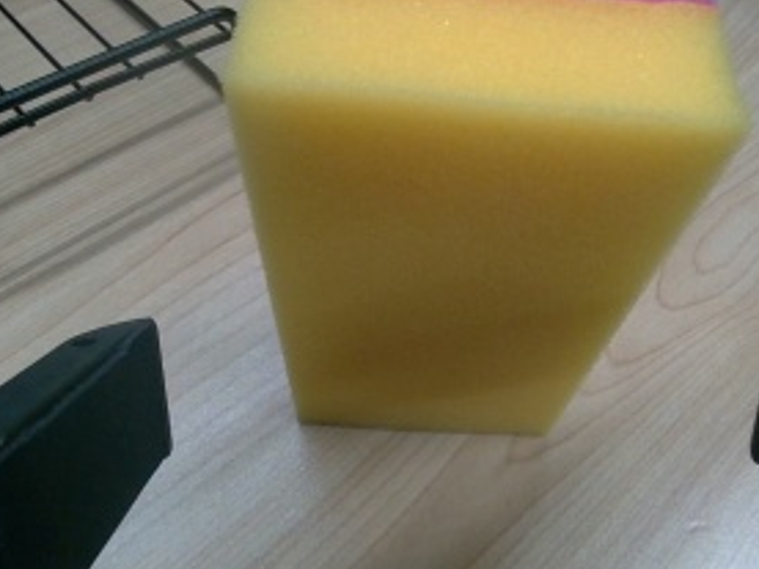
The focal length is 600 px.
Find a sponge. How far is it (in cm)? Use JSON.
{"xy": [490, 119], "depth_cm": 7.7}
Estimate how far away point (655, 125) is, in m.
0.077
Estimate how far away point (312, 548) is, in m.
0.147
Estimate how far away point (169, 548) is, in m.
0.145
